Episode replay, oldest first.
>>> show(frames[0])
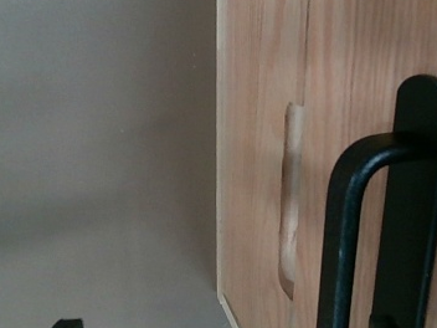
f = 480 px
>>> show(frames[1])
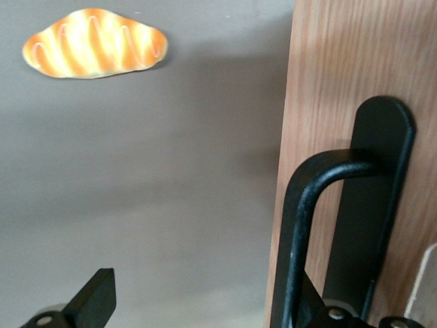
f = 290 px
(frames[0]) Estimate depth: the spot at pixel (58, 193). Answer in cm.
40.0 centimeters
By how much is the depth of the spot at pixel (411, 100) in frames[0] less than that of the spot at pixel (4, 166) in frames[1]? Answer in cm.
17.1 centimeters
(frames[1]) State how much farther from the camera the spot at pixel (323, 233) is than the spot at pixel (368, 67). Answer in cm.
3.6 centimeters
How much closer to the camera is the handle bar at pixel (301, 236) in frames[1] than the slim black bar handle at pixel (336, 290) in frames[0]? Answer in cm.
5.6 centimeters
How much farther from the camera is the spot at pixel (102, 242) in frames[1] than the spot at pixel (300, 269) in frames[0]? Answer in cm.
11.1 centimeters
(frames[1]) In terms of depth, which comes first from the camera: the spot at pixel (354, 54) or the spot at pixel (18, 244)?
The spot at pixel (354, 54)
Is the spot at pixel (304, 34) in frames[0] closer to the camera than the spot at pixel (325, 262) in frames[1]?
No
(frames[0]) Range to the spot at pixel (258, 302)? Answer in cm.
35.8 centimeters
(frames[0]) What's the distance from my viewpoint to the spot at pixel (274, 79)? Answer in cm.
28.9 centimeters
